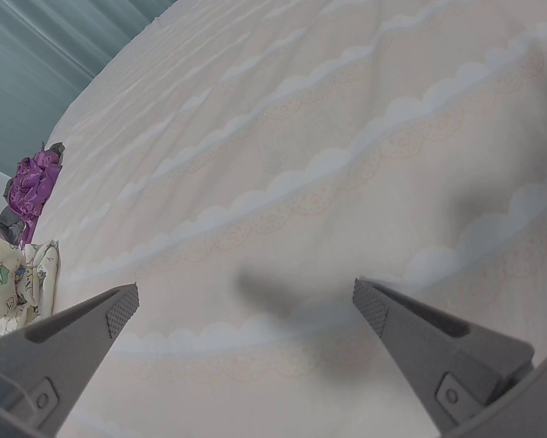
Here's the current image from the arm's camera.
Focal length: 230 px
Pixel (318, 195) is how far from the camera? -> roughly 129 mm
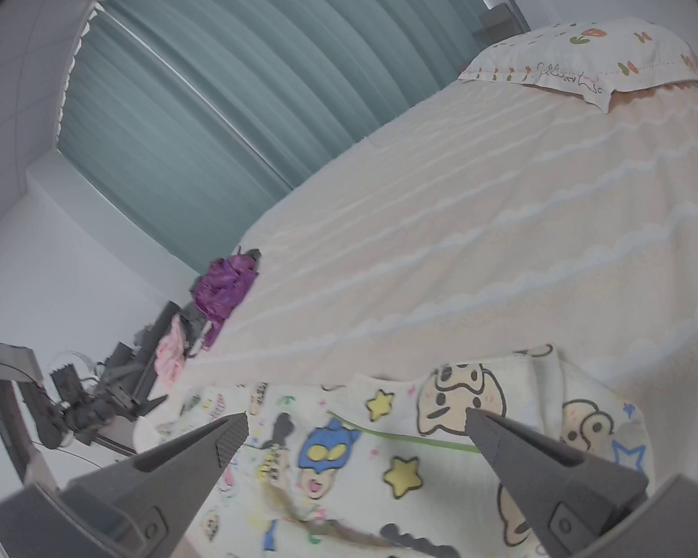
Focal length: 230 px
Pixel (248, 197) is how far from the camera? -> roughly 1679 mm
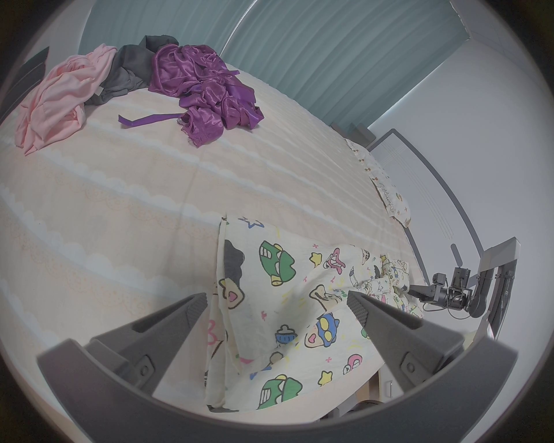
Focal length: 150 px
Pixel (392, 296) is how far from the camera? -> roughly 254 mm
